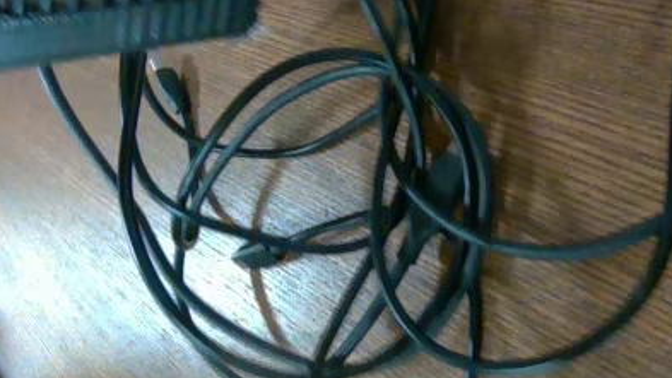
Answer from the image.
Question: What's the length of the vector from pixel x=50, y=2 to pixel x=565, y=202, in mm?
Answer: Straight line: 128 millimetres.

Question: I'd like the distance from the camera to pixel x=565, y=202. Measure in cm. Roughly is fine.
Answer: 15 centimetres.

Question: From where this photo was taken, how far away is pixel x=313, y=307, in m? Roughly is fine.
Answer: 0.19 metres or so.

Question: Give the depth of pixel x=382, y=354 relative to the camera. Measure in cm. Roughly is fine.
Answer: About 17 centimetres from the camera.

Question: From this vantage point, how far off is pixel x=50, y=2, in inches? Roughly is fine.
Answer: Approximately 4 inches.

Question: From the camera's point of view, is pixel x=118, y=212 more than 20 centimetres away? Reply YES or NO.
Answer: YES

